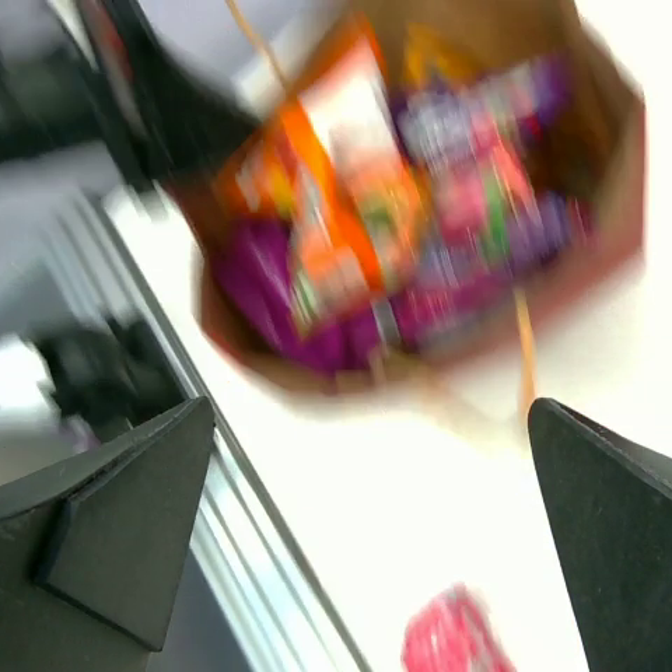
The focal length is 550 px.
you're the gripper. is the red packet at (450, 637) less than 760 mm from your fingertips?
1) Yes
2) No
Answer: 1
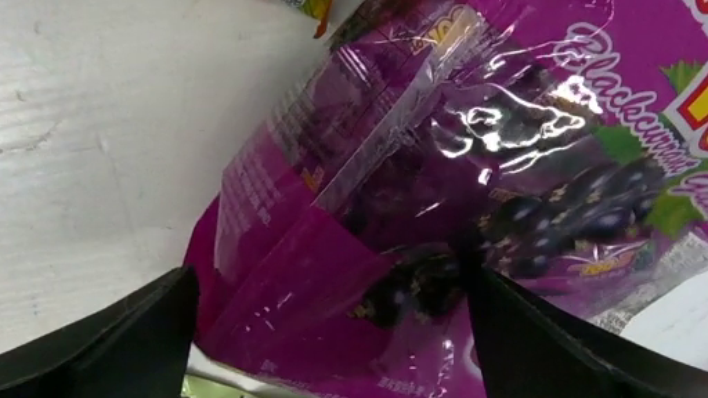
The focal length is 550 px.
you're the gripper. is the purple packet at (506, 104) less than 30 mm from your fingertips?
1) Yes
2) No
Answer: 2
